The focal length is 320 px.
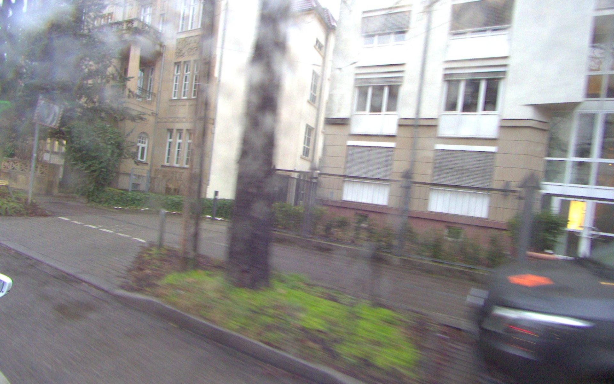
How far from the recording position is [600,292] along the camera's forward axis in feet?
7.29

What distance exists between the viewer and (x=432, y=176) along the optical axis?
12.8 m

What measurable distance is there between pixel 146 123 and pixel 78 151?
311 inches

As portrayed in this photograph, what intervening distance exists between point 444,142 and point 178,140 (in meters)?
15.2

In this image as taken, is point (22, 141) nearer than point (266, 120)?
No

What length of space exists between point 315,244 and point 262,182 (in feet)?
14.4

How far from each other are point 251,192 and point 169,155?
18.9 metres

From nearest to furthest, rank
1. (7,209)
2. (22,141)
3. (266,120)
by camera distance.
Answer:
(266,120) → (7,209) → (22,141)

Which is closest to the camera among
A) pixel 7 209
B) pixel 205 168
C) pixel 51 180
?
pixel 205 168

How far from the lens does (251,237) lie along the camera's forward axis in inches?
166

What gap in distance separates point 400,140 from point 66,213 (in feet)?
40.7

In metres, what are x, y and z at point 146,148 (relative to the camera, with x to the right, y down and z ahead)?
(-10.26, -3.19, 19.99)

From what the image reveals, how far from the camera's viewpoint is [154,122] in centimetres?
2004

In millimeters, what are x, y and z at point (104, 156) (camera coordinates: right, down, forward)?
(-8104, -1677, 12517)

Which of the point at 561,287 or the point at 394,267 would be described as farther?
the point at 394,267

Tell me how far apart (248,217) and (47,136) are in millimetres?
16663

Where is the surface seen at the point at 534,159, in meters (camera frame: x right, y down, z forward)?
(8.20, -1.44, 11.43)

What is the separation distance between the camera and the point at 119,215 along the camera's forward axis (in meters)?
11.0

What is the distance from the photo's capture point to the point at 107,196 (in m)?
13.2

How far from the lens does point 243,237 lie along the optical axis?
166 inches

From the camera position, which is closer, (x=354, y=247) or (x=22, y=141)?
(x=354, y=247)

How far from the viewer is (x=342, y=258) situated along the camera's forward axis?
787cm

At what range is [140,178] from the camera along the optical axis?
19.5 meters
